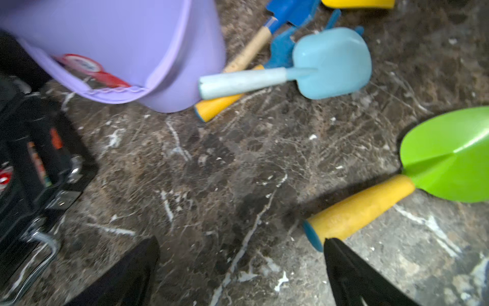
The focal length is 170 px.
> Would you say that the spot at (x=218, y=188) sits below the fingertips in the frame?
No.
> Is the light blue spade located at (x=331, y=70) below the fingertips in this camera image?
No.
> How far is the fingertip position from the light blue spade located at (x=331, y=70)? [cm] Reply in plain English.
Looks like 20.8 cm.
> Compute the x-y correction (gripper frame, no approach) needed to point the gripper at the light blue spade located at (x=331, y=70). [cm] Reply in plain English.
The gripper should go 11.0 cm to the right and 7.3 cm up.
